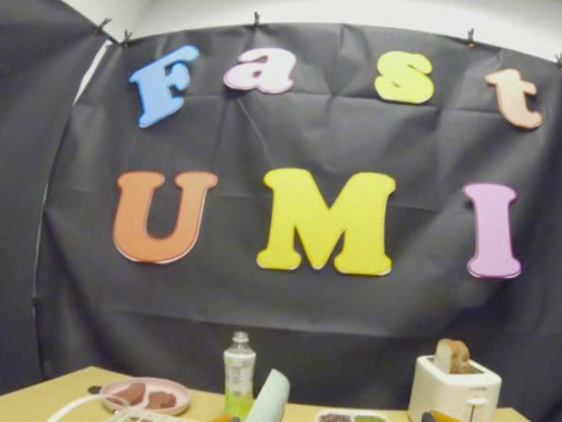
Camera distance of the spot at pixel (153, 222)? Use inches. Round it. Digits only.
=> 40
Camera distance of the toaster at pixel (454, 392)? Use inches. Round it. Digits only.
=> 18
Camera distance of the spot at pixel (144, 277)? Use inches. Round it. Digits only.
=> 39
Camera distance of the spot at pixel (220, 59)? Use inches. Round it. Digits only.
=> 46
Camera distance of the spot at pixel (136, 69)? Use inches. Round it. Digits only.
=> 48
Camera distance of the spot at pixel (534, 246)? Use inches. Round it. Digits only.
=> 33
